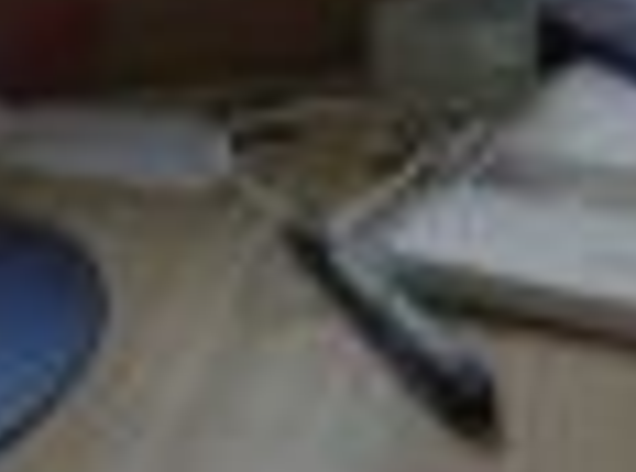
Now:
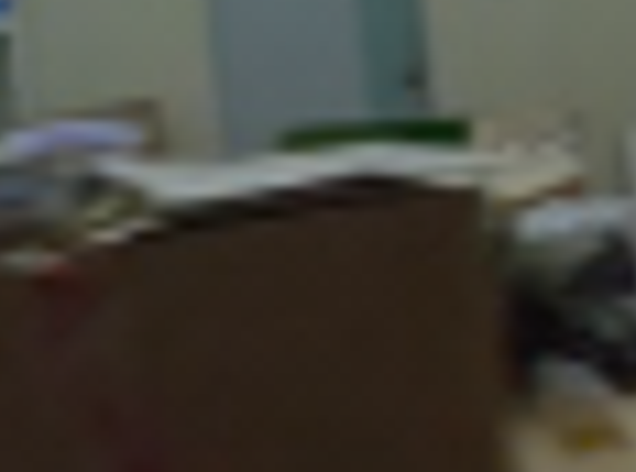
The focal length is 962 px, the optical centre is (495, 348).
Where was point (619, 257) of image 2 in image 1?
out of view
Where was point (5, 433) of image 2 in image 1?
out of view
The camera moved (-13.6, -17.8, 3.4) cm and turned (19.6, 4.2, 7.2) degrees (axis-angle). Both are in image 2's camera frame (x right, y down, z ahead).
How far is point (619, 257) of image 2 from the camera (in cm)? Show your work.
In image 1: out of view, so can't triangulate
Estimated depth: about 129.3 cm
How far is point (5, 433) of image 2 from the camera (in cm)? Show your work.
In image 1: out of view, so can't triangulate
Estimated depth: about 46.0 cm
